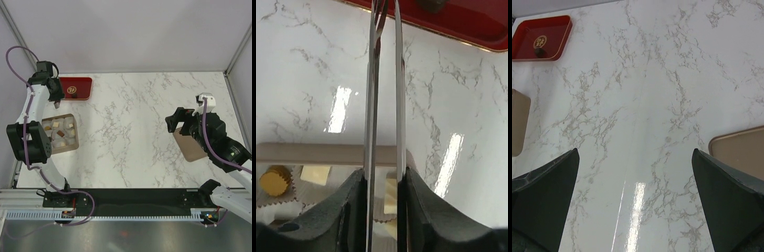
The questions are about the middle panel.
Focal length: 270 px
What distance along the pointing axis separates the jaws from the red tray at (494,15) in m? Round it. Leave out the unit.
0.18
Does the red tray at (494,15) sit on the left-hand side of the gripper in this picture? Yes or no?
no
